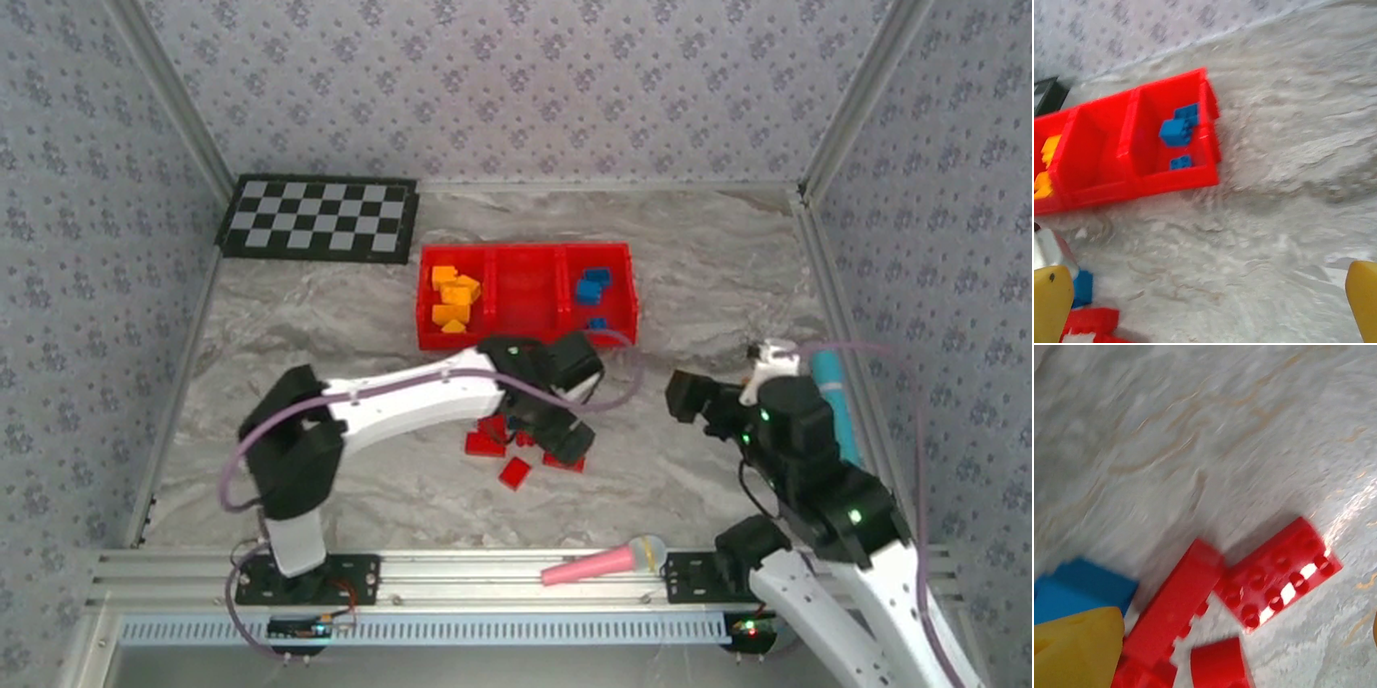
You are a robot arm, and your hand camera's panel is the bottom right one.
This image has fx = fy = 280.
From the wrist camera, does the flat red plate seen at (x=1279, y=573) show up left or right of the gripper?
Answer:
right
How far to the left or right of where the gripper is pointing is the blue brick seen at (x=1075, y=591) in meters? Digits only. Positive means right.
Answer:
-0.083
depth from camera for the longer red brick seen at (x=1172, y=608)
Answer in meters. Digits only.
Answer:
0.137
How far apart sideways are the gripper tips and the longer red brick seen at (x=1172, y=608), and in what direction in meters? Digits only. Use signs: + is right.
Answer:
-0.037
